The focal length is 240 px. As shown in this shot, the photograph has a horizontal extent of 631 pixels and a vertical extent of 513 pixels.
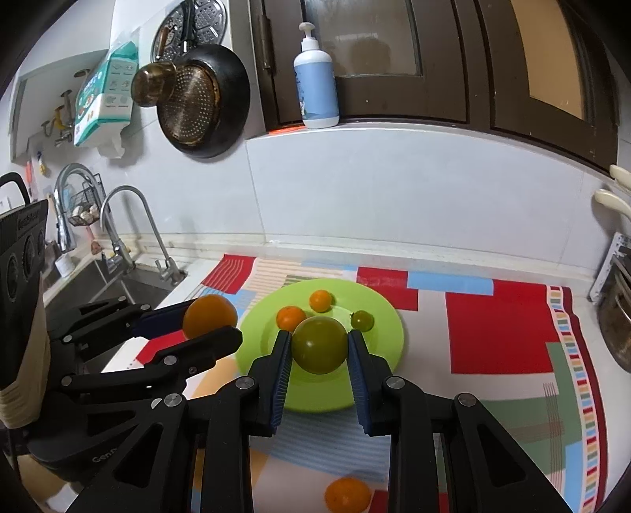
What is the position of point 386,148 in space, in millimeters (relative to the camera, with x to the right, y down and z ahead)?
(96, -175, 307)

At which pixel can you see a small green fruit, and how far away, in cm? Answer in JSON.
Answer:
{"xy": [363, 320], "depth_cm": 30.7}

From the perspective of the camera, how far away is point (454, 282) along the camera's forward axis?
0.359 metres

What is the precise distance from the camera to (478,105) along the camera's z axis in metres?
0.259

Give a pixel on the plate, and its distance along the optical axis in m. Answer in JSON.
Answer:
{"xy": [387, 320], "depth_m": 0.311}

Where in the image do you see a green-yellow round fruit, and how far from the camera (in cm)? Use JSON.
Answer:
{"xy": [320, 344], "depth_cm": 10.7}

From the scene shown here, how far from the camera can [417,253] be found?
38.2cm

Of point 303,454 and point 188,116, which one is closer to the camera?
point 303,454

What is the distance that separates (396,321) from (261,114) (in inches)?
16.60

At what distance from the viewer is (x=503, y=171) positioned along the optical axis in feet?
0.847

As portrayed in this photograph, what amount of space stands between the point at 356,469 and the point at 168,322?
0.695 feet

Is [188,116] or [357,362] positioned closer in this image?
[357,362]

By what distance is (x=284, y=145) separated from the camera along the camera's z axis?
1.138 feet

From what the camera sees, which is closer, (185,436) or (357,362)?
(185,436)

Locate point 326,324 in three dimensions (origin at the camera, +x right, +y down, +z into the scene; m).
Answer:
(0.003, 0.025, 0.113)

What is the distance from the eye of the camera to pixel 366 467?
0.579ft

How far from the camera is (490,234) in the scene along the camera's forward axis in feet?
1.055

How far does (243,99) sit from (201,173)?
18.8 centimetres

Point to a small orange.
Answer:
[348, 494]

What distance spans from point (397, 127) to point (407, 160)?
52 millimetres

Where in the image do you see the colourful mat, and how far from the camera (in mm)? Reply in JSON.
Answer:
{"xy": [501, 328], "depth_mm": 280}

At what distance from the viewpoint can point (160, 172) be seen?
0.450 metres

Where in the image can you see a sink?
(99,288)
